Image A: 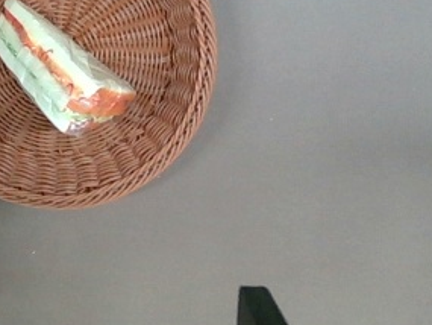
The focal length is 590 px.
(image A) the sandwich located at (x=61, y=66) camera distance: 0.467 m
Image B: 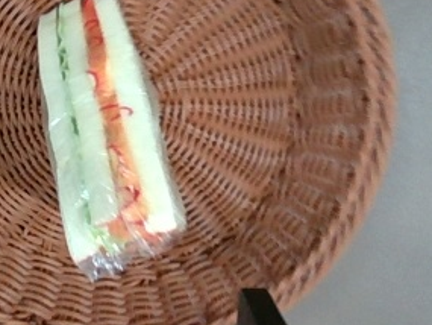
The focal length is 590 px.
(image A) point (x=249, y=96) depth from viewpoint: 0.606 m
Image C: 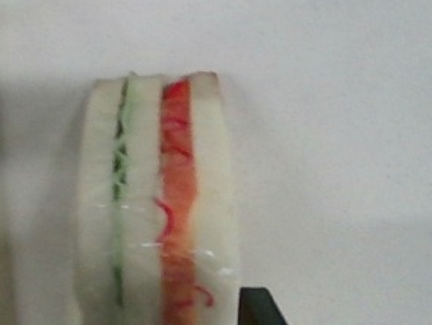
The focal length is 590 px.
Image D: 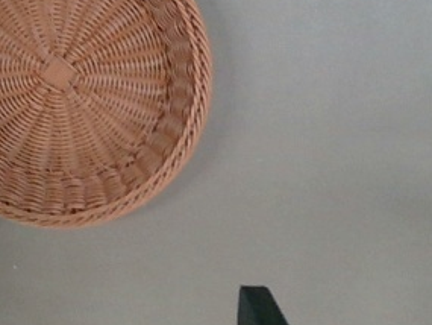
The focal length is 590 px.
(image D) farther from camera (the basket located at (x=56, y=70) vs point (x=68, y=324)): point (x=68, y=324)
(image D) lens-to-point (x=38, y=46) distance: 0.555 m
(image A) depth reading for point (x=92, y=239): 0.630 m
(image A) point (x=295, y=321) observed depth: 0.691 m
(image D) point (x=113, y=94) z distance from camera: 0.578 m
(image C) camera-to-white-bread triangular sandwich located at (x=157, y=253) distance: 0.161 m
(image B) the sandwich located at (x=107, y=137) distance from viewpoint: 0.268 m
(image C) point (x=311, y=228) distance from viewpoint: 0.246 m
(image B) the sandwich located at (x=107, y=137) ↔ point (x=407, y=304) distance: 0.255 m
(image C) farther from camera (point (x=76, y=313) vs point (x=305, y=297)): point (x=305, y=297)
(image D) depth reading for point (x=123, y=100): 0.581 m
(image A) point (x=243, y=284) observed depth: 0.669 m
